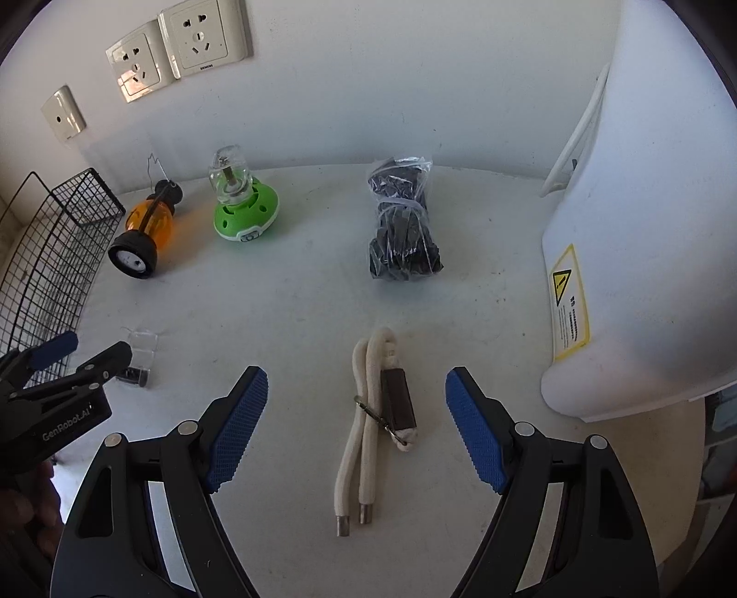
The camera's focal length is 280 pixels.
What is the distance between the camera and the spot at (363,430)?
0.165m
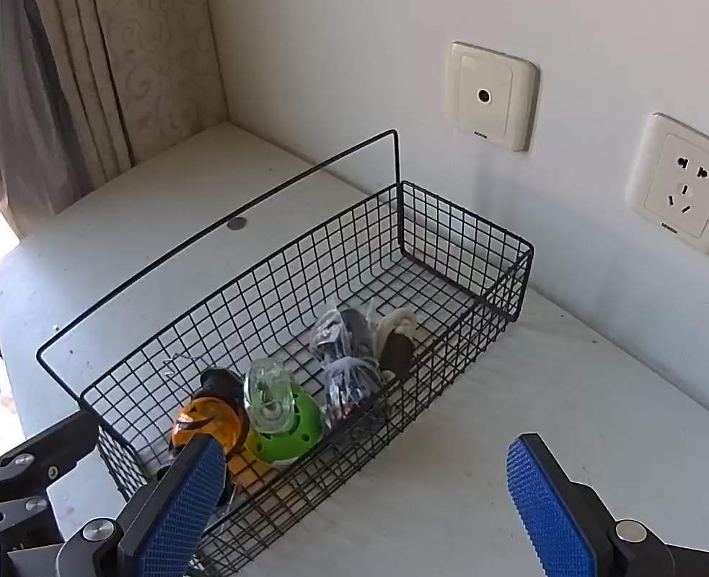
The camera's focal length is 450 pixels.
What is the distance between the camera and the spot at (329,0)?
0.414m
